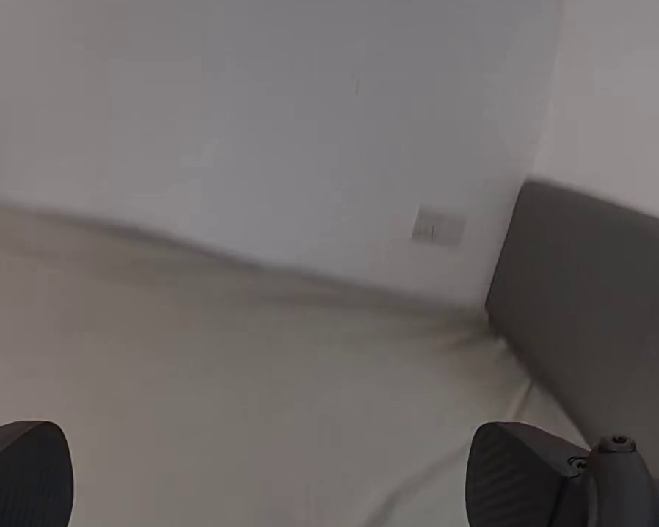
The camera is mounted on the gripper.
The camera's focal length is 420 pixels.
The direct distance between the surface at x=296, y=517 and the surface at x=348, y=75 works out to 1189 mm.
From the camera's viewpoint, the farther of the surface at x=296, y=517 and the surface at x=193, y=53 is the surface at x=193, y=53.
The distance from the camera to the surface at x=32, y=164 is 1230 mm.
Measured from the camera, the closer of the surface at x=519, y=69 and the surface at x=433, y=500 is the surface at x=433, y=500.
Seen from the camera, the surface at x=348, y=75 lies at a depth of 1229 mm.
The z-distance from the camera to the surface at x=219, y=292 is 1109 mm.
